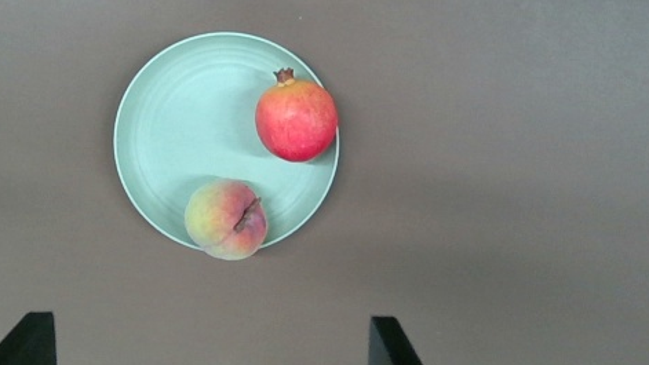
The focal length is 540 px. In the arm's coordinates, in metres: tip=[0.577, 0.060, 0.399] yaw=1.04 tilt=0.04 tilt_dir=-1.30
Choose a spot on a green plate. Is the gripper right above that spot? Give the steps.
Green plate: at (186, 110)
Going straight down, the gripper lands at: (248, 136)
Error right in the picture: about -0.064 m
Error up in the picture: about 0.028 m
Picture right, in the arm's axes = (cos(yaw), sin(yaw)) = (cos(1.04), sin(1.04)) = (0.506, 0.862)
Picture up, in the arm's axes = (-sin(yaw), cos(yaw)) = (-0.862, 0.506)
Move = error right * picture right + error up * picture up = -0.064 * (0.506, 0.862) + 0.028 * (-0.862, 0.506) = (-0.057, -0.041) m
New position = tip + move = (0.577, 0.060) + (-0.057, -0.041) = (0.520, 0.019) m
Distance to move = sqrt((-0.057)^2 + (-0.041)^2) = 0.070 m
Lined up (within 0.02 m)? 0.070 >= 0.02, so no
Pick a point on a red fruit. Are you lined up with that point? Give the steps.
Red fruit: at (296, 116)
Going straight down, the gripper lands at: (248, 136)
Error right in the picture: about 0.045 m
Error up in the picture: about 0.029 m
Picture right, in the arm's axes = (cos(yaw), sin(yaw)) = (cos(1.04), sin(1.04)) = (0.506, 0.862)
Picture up, in the arm's axes = (-sin(yaw), cos(yaw)) = (-0.862, 0.506)
Move = error right * picture right + error up * picture up = 0.045 * (0.506, 0.862) + 0.029 * (-0.862, 0.506) = (-0.002, 0.053) m
New position = tip + move = (0.577, 0.060) + (-0.002, 0.053) = (0.575, 0.113) m
Distance to move = sqrt((-0.002)^2 + 0.053^2) = 0.053 m
Lined up (within 0.02 m)? 0.053 >= 0.02, so no
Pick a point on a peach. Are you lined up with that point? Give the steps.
Peach: at (226, 223)
Going straight down, the gripper lands at: (248, 136)
Error right in the picture: about -0.021 m
Error up in the picture: about -0.073 m
Picture right, in the arm's axes = (cos(yaw), sin(yaw)) = (cos(1.04), sin(1.04)) = (0.506, 0.862)
Picture up, in the arm's axes = (-sin(yaw), cos(yaw)) = (-0.862, 0.506)
Move = error right * picture right + error up * picture up = -0.021 * (0.506, 0.862) + (-0.073) * (-0.862, 0.506) = (0.052, -0.055) m
New position = tip + move = (0.577, 0.060) + (0.052, -0.055) = (0.629, 0.005) m
Distance to move = sqrt(0.052^2 + (-0.055)^2) = 0.076 m
Lined up (within 0.02 m)? 0.076 >= 0.02, so no
